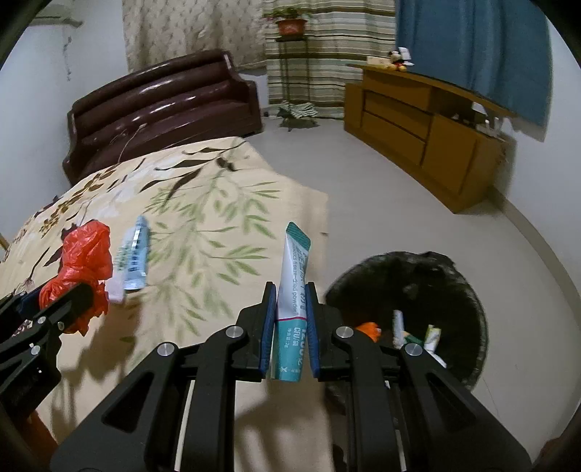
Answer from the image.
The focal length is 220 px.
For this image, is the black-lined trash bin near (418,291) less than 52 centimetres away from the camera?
yes
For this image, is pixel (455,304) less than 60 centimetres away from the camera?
yes
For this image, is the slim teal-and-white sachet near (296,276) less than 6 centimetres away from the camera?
no
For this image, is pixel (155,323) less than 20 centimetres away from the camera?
yes
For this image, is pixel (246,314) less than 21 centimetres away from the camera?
yes
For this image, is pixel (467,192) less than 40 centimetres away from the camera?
no
